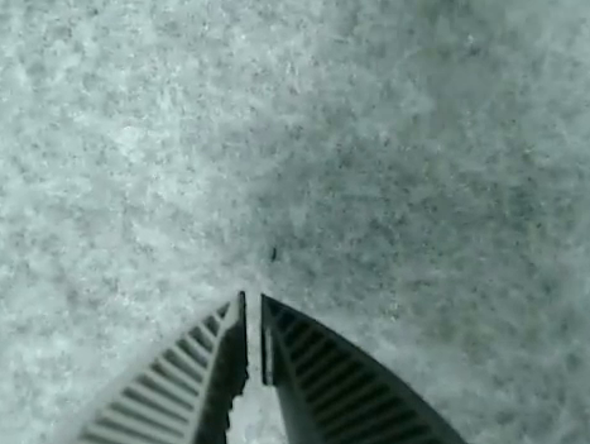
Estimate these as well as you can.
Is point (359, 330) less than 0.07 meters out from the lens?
nope
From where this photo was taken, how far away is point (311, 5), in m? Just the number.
0.146
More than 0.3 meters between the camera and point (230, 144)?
nope
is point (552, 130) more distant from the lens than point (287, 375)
yep
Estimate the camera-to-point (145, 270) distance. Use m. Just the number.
0.153
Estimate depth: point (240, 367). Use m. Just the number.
0.113
